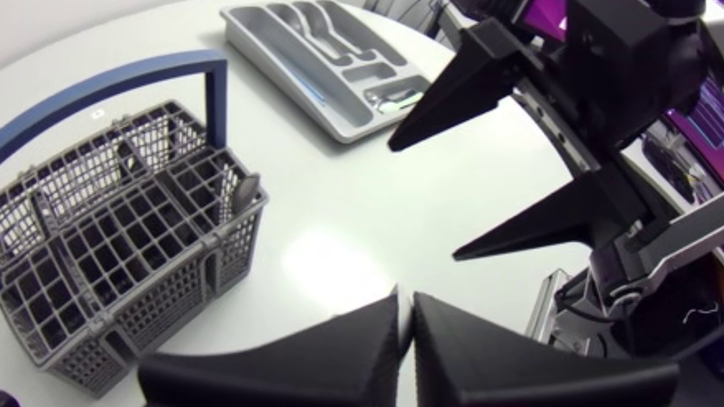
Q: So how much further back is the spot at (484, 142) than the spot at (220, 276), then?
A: about 38.0 centimeters
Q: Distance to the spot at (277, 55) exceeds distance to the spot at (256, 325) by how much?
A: about 28.8 centimeters
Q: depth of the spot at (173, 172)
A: about 26.7 centimeters
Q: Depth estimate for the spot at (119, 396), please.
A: about 24.0 centimeters
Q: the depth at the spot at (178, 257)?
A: about 22.5 centimeters
